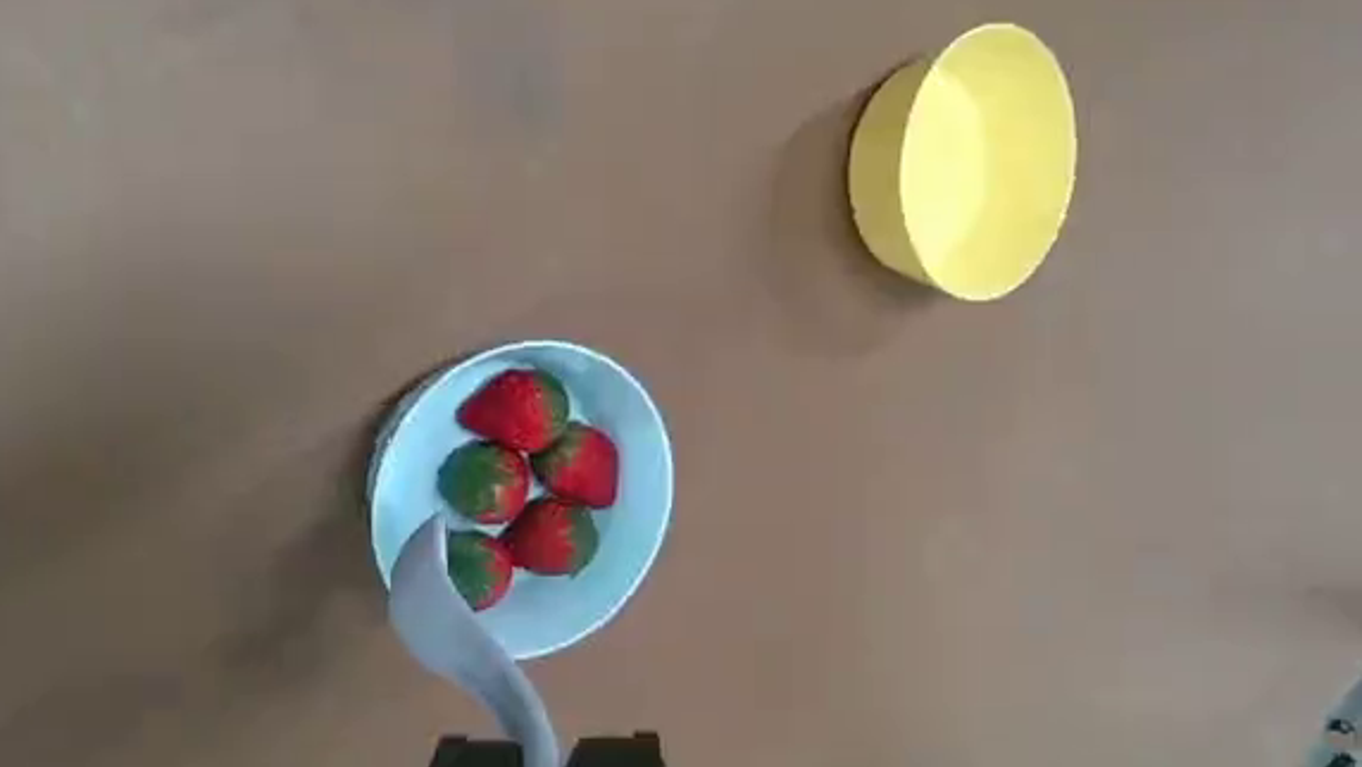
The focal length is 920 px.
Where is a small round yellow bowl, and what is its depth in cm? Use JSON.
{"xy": [963, 153], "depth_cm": 46.1}
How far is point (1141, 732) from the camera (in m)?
0.706
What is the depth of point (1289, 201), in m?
0.635
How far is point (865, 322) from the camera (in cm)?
45.9
